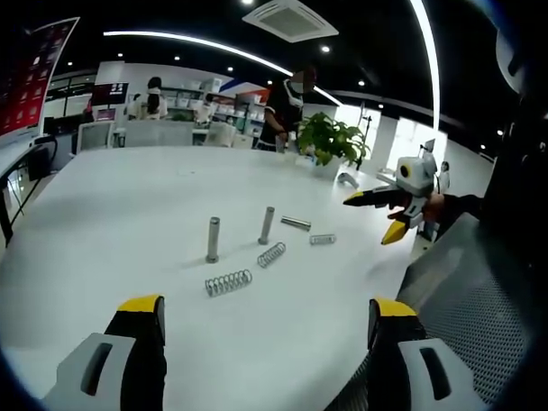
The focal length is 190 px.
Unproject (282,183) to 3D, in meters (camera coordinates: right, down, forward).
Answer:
(0.029, -0.076, 0.649)

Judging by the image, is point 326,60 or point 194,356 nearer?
point 194,356

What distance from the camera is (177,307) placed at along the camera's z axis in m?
0.145

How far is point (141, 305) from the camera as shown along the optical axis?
0.229 ft

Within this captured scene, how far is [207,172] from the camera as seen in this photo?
1.926 ft

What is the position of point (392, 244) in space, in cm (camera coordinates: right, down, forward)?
(28.4, 9.2, 38.6)

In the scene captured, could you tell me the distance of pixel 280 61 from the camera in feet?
11.721

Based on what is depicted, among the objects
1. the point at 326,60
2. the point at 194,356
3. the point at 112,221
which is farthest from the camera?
the point at 326,60

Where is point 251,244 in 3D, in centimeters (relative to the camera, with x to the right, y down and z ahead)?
(-3.4, 5.8, 27.7)

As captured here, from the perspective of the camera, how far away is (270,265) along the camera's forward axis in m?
0.243

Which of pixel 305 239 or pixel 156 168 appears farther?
pixel 156 168

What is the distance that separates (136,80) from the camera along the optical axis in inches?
106.38

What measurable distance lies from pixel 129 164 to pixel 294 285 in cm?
64.5

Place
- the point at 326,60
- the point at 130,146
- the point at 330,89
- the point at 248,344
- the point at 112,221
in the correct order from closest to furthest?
the point at 248,344 → the point at 112,221 → the point at 130,146 → the point at 326,60 → the point at 330,89

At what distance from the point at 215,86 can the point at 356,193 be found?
4.772 m

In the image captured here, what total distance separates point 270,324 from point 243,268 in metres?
0.086

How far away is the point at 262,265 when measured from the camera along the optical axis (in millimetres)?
238

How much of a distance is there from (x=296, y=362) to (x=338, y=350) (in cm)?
4.6

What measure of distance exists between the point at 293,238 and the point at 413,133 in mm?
5043

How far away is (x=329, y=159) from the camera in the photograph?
87.5 cm

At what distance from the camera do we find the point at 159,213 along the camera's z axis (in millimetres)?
291

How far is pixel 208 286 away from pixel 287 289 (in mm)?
91

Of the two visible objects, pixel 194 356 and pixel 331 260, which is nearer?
pixel 194 356
